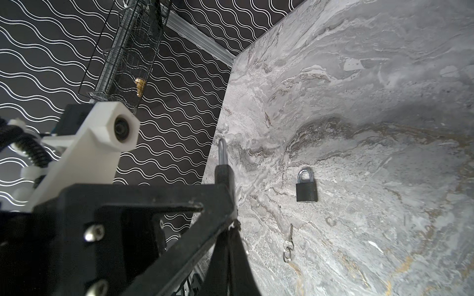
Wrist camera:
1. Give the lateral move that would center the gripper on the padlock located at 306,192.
right 126 mm
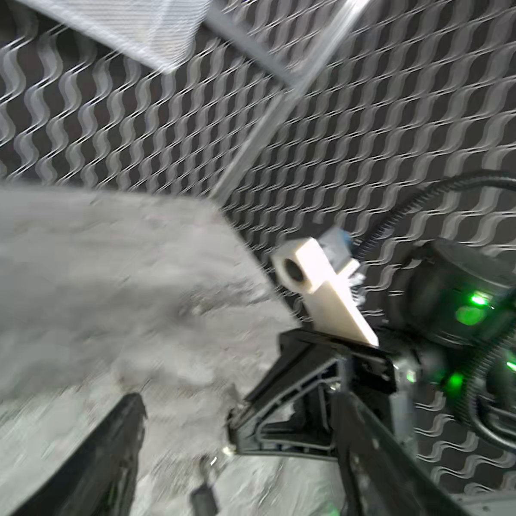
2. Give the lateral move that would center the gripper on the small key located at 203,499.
left 45 mm
